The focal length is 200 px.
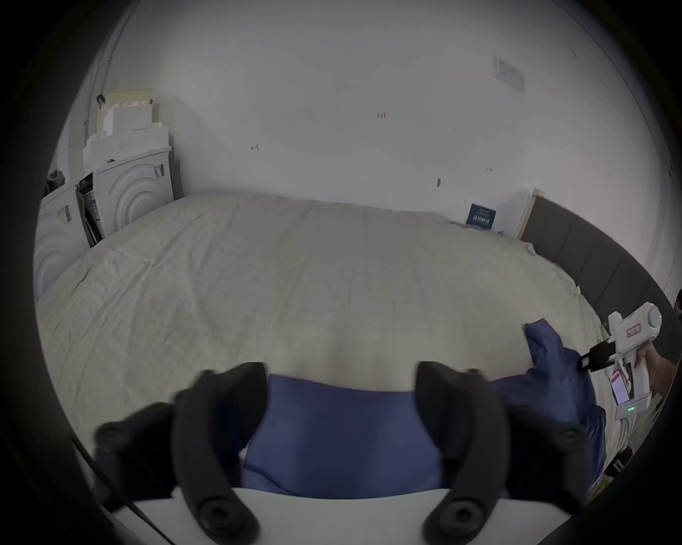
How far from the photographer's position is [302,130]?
81.6 cm

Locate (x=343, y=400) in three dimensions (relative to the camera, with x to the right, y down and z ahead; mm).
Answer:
(2, 152, 210)

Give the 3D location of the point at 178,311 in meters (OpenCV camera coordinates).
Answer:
(-0.289, 0.068, 0.277)

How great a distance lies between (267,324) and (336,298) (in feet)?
0.422

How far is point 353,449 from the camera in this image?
0.161 meters

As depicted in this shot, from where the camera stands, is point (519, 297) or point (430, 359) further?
point (519, 297)

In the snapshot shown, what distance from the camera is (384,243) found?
55.9cm

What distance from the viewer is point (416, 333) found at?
306mm

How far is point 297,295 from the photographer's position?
352mm

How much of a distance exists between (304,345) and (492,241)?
881 mm

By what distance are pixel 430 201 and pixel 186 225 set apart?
3.585 feet

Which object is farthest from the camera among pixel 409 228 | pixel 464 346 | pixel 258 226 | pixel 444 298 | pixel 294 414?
pixel 409 228

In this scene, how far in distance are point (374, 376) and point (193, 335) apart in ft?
0.910

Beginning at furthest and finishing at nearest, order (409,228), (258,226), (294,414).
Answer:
(409,228) → (258,226) → (294,414)

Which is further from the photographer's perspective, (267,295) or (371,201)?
(371,201)

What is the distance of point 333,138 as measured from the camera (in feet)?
2.727

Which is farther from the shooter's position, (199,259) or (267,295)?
(199,259)

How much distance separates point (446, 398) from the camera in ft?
0.218

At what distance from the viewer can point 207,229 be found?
547mm

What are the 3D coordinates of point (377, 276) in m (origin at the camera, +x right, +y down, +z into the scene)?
(0.076, 0.007, 0.423)

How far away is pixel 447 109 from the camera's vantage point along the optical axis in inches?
26.02

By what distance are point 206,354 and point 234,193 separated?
0.977m

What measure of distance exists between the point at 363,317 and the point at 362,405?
14.7 centimetres
